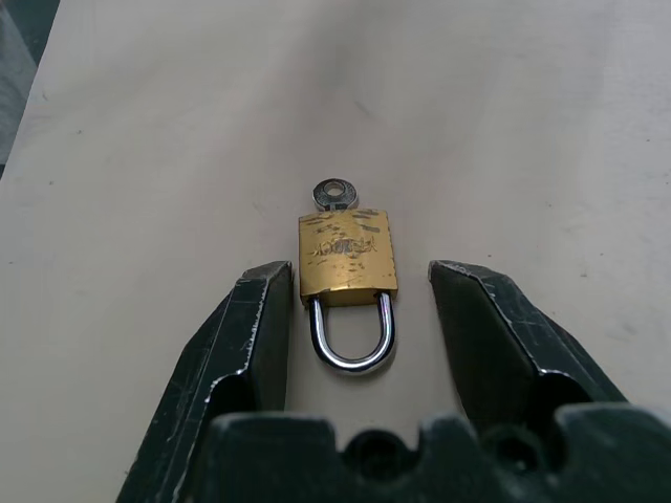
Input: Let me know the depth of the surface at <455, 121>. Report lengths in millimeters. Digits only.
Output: 139
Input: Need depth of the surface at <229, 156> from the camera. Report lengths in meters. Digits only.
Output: 0.135
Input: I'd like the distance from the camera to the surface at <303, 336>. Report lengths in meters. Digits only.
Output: 0.102
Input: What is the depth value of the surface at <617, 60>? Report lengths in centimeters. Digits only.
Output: 15.4
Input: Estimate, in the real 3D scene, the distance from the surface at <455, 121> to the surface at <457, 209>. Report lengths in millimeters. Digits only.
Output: 36
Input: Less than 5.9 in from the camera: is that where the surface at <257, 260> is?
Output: yes
